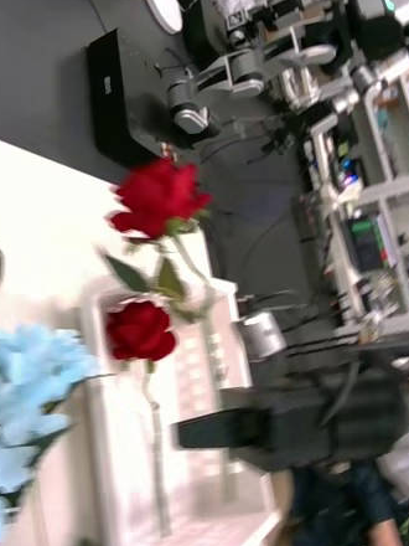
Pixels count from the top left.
nearer the camera? the spot at pixel column 321, row 262 or the spot at pixel column 260, row 55
Tell me briefly. The spot at pixel column 260, row 55, by the look of it.
The spot at pixel column 0, row 112 — depth? Round it. Tell me briefly. About 1.7m.
what depth is the spot at pixel column 3, row 322 at
Round it. Tell me briefly. Close to 0.5m.
Give me the range from the camera to the spot at pixel column 190, row 248. Round it. Tell me briefly. That's 1.0m.
For this image, determine the depth of the spot at pixel column 374, row 32. Round it. Tell me briefly. Close to 1.9m.
How far into the scene is the spot at pixel column 35, row 111, counting from the camera? Round it. Tell me briefly. About 1.8m from the camera.
What's the length of the vector from the spot at pixel column 260, row 55 to the spot at pixel column 374, row 32? Round it. Tell me briefly. The distance is about 0.5m.
